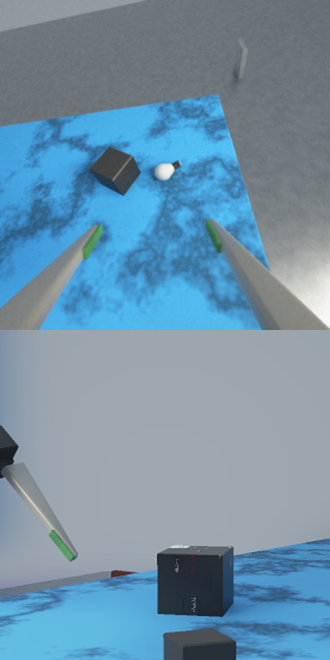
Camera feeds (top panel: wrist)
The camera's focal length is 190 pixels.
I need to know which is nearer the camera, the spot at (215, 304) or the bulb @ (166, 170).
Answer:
The spot at (215, 304).
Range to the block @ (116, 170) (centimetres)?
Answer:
24 cm.
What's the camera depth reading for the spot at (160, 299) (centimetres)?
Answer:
19 cm.
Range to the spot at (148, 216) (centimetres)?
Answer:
25 cm.
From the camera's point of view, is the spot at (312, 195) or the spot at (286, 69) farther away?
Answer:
The spot at (286, 69).
